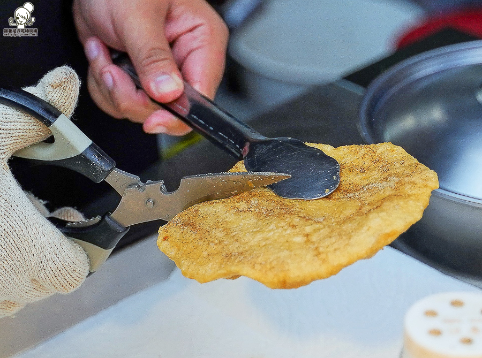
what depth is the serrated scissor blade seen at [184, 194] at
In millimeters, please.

around 435 millimeters

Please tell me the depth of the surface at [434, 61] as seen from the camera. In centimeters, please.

around 65.1 centimeters

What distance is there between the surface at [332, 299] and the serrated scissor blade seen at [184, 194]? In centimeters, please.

around 16.6 centimeters

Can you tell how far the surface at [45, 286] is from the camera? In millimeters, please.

around 488 millimeters

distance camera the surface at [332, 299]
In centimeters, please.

around 53.9 centimeters

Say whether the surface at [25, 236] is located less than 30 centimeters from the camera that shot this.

no

